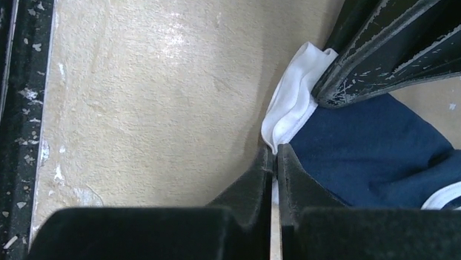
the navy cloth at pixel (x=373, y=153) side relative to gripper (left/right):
Right
